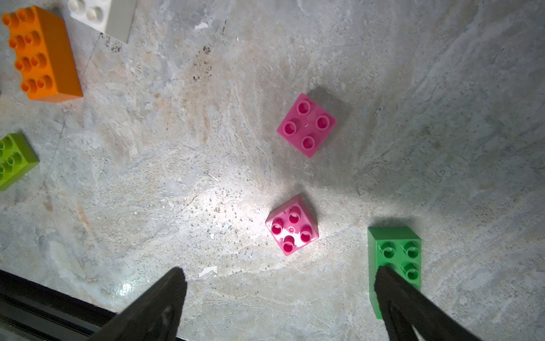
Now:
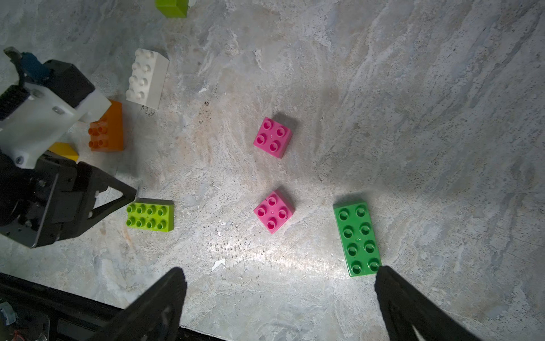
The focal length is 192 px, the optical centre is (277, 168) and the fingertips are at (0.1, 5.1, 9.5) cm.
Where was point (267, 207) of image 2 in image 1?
[286, 222]
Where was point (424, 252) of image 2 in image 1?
[465, 298]
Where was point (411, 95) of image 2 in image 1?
[514, 101]
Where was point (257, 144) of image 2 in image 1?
[283, 134]
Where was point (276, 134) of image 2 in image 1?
[315, 124]
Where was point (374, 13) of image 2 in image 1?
out of view
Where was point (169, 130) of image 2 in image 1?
[145, 80]
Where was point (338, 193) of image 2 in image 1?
[379, 215]
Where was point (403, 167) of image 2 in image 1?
[472, 197]
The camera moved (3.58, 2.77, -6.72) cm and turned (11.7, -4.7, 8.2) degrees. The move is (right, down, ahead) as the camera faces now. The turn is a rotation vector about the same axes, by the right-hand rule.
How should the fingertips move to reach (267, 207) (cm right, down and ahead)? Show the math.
Match in image 1: (286, 222)
Lens distortion: small
Corrected for the turn = (286, 222) rotated by (-11.7, 4.7, -8.2) degrees = (315, 265)
Shift in y = 265 - 207 = 58 px
Pixels from centre = 265 - 168 = 97 px
Depth = (focal length * move down - pixels from centre * move ahead) / shift = (192 * 2.77 - 97 * (-6.72)) / 58 = (531.84 - (-651.84)) / 58 = 1183.68 / 58 = 20.4 cm
Right of the camera ~ -1.0 cm
Down from the camera ~ 3.9 cm
From the fingertips = (right, down, depth) - fingertips = (-1.0, 3.9, 20.4) - (0.1, 5.1, 9.5) = (-1.1, -1.2, 10.9) cm
Between the fingers? no
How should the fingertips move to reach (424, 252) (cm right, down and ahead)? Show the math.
Match in image 1: (465, 298)
Lens distortion: small
Corrected for the turn = (465, 298) rotated by (-11.7, 4.7, -8.2) degrees = (564, 344)
Shift in x = 564 - 424 = 140 px
Pixels from centre = 564 - 277 = 287 px
Depth = (focal length * move right - pixels from centre * move ahead) / shift = (192 * 3.58 - 287 * (-6.72)) / 140 = (687.36 - (-1928.64)) / 140 = 2616 / 140 = 18.7 cm
Right of the camera ~ 14.4 cm
Down from the camera ~ 7.7 cm
From the fingertips = (right, down, depth) - fingertips = (14.4, 7.7, 18.7) - (0.1, 5.1, 9.5) = (14.3, 2.6, 9.2) cm
Between the fingers? no
